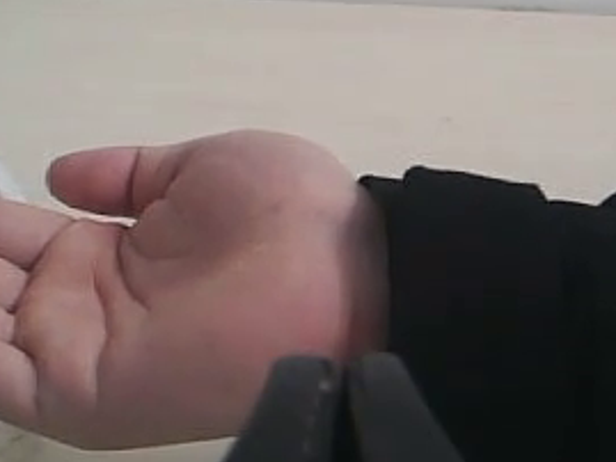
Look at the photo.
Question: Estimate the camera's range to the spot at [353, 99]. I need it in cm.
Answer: Approximately 59.8cm.

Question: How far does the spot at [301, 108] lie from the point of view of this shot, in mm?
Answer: Approximately 587mm.

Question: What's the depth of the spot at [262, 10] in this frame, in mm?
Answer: Approximately 684mm.

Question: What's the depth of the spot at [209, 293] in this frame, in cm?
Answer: Approximately 25.2cm.

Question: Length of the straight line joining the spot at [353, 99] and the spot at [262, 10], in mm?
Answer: Approximately 120mm.

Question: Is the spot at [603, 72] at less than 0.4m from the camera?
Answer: No.

